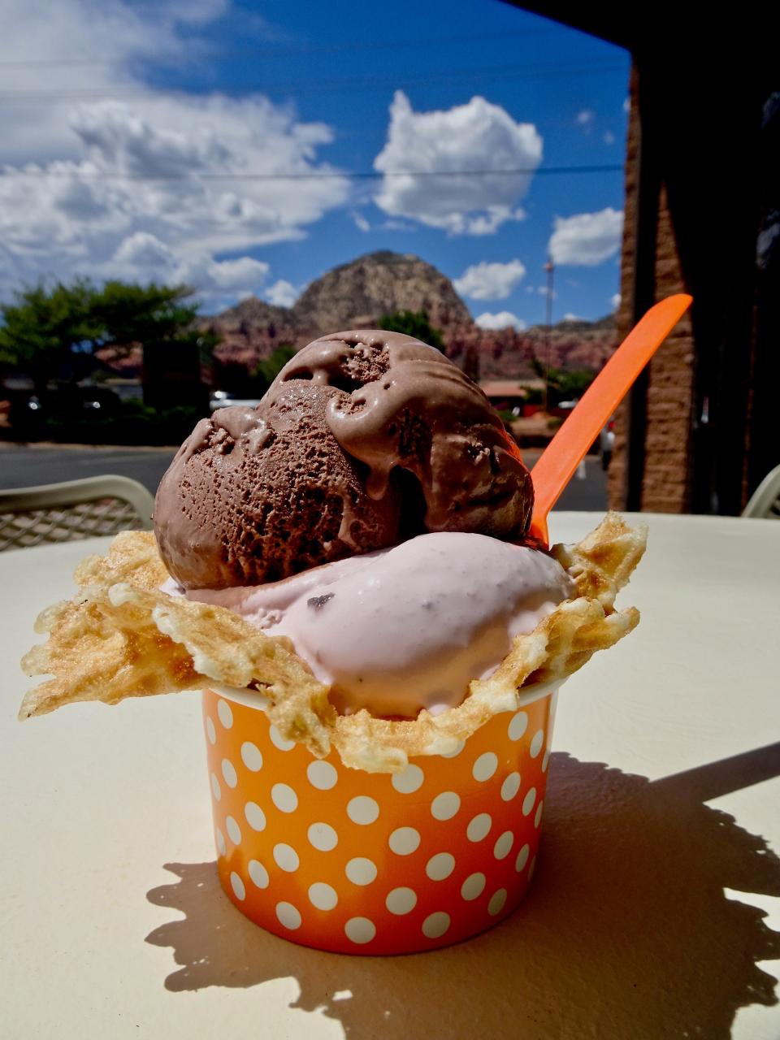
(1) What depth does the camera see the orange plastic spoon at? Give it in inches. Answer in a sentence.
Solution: It's 10.2 inches away.
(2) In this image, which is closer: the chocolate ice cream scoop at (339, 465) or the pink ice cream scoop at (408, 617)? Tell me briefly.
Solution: The pink ice cream scoop, it seems.
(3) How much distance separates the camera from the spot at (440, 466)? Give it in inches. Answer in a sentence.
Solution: That's 8.5 inches.
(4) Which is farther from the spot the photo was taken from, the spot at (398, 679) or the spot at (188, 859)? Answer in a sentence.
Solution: The spot at (188, 859) is the more distant one.
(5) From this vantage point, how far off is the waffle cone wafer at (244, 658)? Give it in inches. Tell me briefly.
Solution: Roughly 7.2 inches from the viewpoint.
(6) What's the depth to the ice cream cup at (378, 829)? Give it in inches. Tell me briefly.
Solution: Around 7.8 inches.
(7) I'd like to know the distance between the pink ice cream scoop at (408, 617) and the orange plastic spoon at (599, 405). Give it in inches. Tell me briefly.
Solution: Estimated: 4.0 inches.
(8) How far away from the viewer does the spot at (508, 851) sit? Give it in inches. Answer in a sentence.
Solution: The spot at (508, 851) sits about 8.2 inches away.
